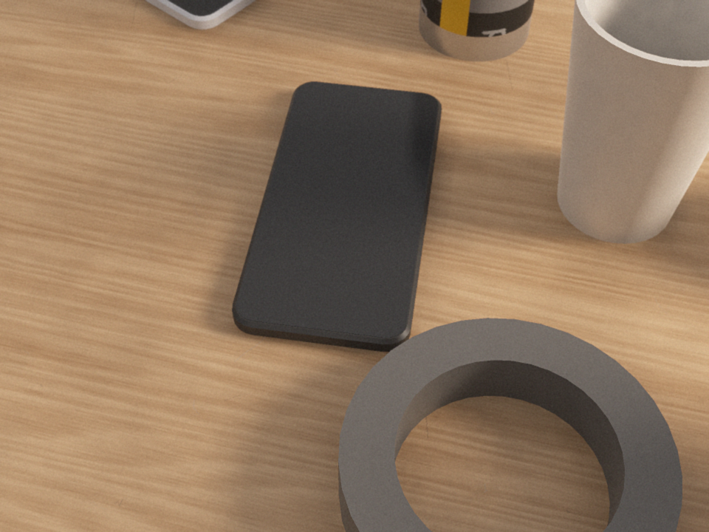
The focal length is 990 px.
**Question:** Please report the distance between the lens and the phone seen at <343, 219>. (Unit: mm) Reply in plain English.
**Answer:** The depth is 414 millimeters.

**Question:** Please report the distance between the lens and the spot at <428, 162>. (Unit: mm) Reply in plain English.
**Answer:** The depth is 436 millimeters.

**Question:** Please report the distance between the lens and the spot at <184, 426>. (Unit: mm) Reply in plain English.
**Answer:** The depth is 360 millimeters.

**Question:** Please report the distance between the lens and the spot at <357, 372>. (Unit: mm) Reply in plain English.
**Answer:** The depth is 376 millimeters.

